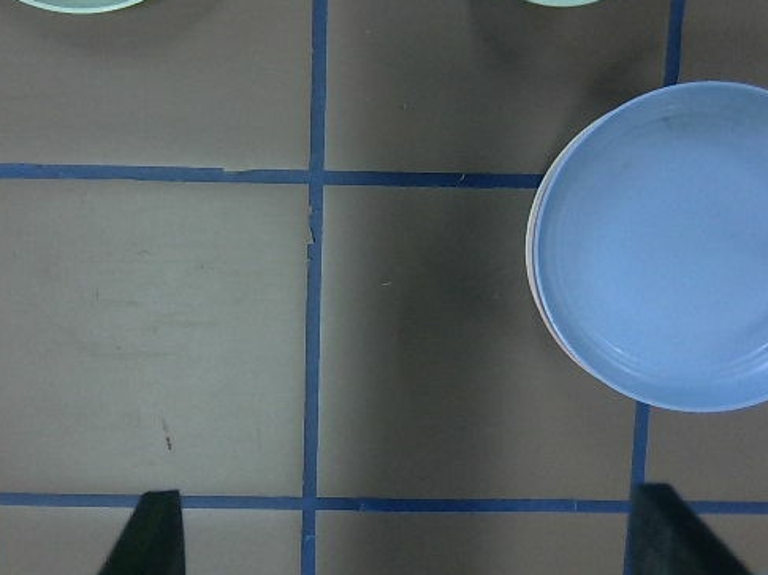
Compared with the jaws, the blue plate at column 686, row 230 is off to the right.
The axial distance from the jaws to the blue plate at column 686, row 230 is 14.0 inches.
